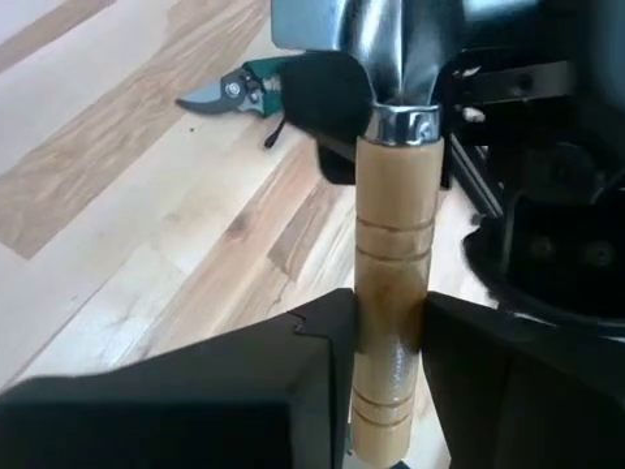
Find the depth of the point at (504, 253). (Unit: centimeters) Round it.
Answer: 14
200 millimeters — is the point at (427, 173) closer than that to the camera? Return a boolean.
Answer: true
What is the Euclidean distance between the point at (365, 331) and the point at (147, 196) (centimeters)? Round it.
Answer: 27
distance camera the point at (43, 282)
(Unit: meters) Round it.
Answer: 0.29
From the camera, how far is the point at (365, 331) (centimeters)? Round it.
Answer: 10
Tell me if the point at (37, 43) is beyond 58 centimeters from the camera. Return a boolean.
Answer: false
